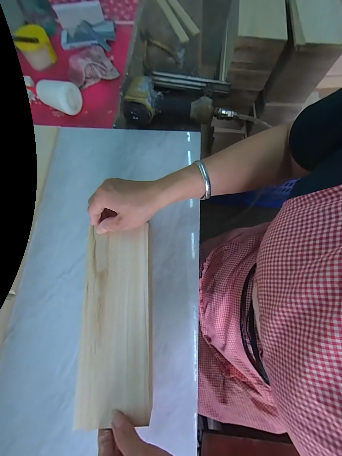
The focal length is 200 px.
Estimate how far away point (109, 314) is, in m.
0.29
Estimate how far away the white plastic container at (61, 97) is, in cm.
47.4
